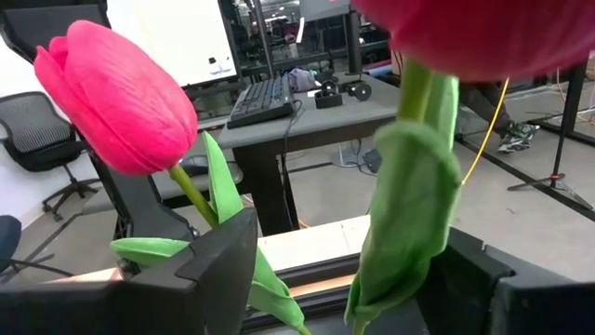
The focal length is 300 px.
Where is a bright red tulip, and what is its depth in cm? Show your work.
Pixel: (112, 93)
Edge pixels: (78, 129), (156, 64)
Size in the image = sqrt((156 - 78)**2 + (129 - 64)**2) = 102 px
Physical size ~ 2.7 cm
Distance from the camera = focal length * physical size / size in the image = 300 * 2.7 / 102 = 7.9 cm
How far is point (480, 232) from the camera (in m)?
1.646
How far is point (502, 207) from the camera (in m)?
1.797
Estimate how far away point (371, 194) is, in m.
2.185
